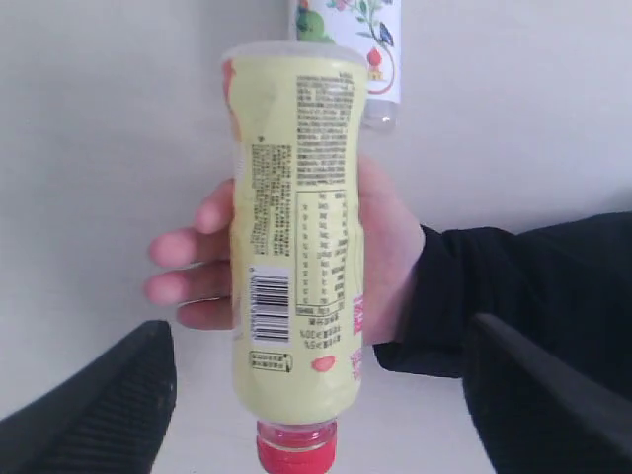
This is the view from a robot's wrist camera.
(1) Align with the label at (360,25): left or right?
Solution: right
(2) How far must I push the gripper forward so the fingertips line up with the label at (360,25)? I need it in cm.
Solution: about 18.4 cm
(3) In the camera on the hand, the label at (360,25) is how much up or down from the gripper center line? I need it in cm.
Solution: 7.9 cm up
